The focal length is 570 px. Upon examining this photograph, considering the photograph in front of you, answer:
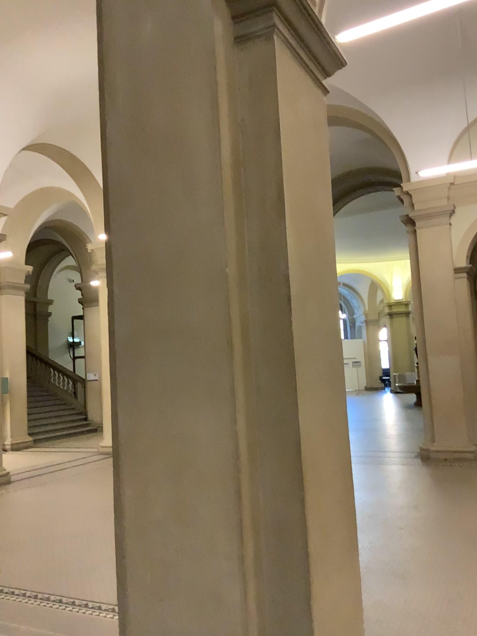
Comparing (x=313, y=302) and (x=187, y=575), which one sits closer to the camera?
(x=187, y=575)

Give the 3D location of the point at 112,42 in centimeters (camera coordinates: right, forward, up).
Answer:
(-53, 242, 117)

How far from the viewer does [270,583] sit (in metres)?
2.10

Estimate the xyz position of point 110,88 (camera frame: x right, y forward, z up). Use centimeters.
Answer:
(-54, 240, 97)

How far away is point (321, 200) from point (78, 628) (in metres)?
3.17

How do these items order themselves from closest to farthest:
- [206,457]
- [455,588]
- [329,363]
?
[206,457] → [329,363] → [455,588]

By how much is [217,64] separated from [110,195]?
67cm

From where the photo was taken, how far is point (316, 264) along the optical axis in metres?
2.52

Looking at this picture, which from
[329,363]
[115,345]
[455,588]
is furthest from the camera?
[455,588]

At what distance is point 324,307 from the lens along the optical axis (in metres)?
2.56

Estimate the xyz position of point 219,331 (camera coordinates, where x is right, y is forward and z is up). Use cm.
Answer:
(-7, 213, -5)

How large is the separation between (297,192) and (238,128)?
35 centimetres

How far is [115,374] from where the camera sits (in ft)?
7.67

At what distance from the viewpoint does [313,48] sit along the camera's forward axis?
2.48 meters

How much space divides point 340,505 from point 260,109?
1714 millimetres

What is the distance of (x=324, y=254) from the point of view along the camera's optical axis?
2584mm

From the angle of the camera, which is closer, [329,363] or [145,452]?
[145,452]

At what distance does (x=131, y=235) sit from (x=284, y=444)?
104 centimetres

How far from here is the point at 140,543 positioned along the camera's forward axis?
2229mm

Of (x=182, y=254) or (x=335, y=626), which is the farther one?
(x=335, y=626)

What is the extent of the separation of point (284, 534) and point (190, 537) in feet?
1.16

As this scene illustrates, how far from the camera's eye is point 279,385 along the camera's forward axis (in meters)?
2.19

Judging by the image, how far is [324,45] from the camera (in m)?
2.52
